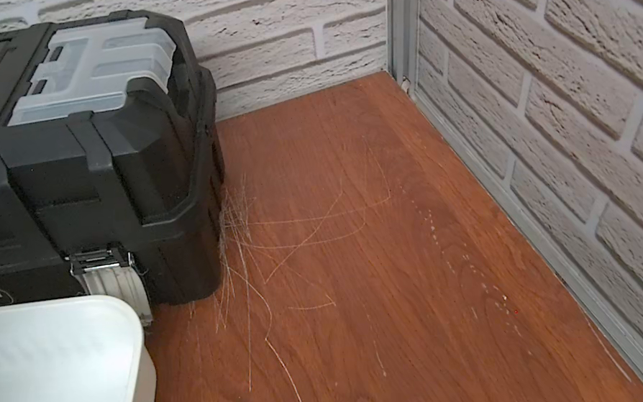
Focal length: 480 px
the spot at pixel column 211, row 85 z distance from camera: 19 in
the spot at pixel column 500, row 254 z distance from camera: 17 in
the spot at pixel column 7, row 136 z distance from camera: 13 in
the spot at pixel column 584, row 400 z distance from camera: 13 in
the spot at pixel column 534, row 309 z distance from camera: 15 in
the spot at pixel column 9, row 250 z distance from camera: 14 in
